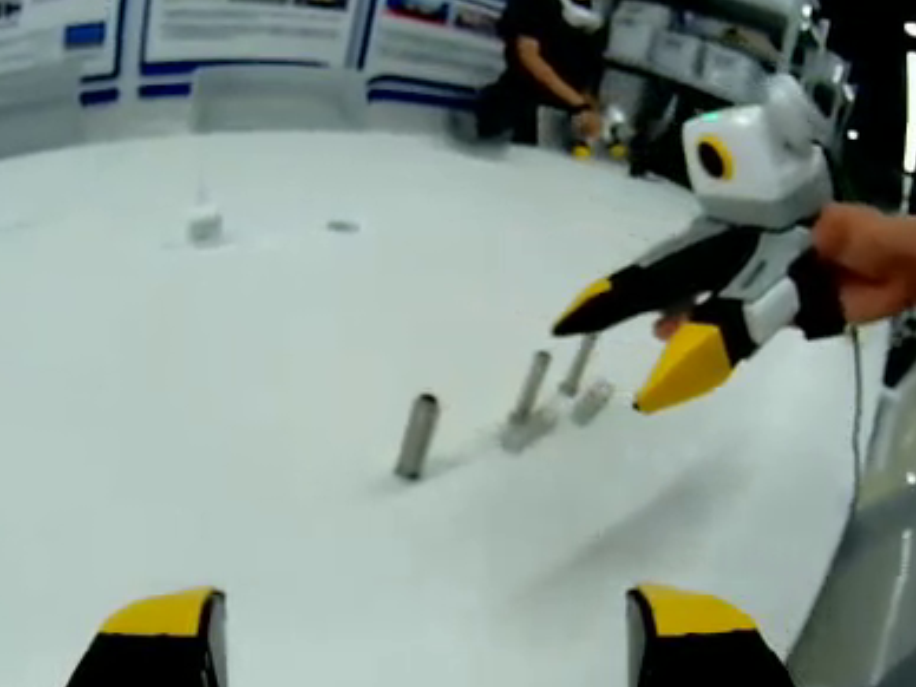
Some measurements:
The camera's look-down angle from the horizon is 32°.
